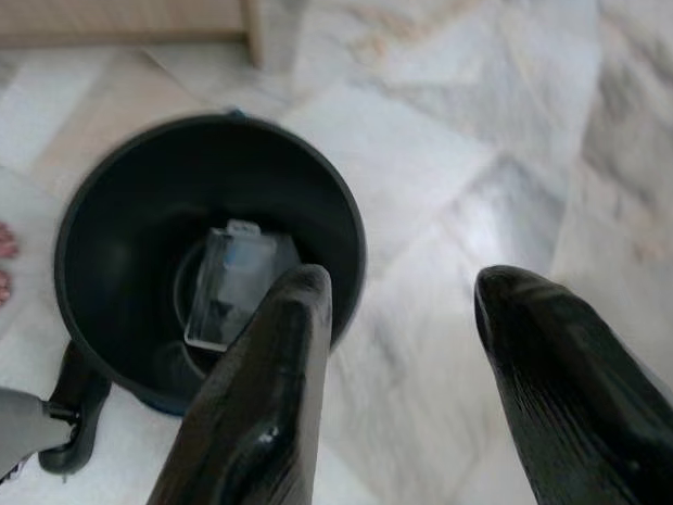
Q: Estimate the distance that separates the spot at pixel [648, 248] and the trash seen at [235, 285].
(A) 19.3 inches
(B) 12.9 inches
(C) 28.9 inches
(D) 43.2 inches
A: C
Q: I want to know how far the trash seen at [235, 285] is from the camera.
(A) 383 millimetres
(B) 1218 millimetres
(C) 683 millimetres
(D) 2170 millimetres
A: C
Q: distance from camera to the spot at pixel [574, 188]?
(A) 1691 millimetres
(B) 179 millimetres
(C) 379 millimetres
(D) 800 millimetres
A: D
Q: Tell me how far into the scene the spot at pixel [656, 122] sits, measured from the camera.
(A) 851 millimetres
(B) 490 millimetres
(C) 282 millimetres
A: A
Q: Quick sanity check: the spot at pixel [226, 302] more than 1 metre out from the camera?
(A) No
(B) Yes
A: A
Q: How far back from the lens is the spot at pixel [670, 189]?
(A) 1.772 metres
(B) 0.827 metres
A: B
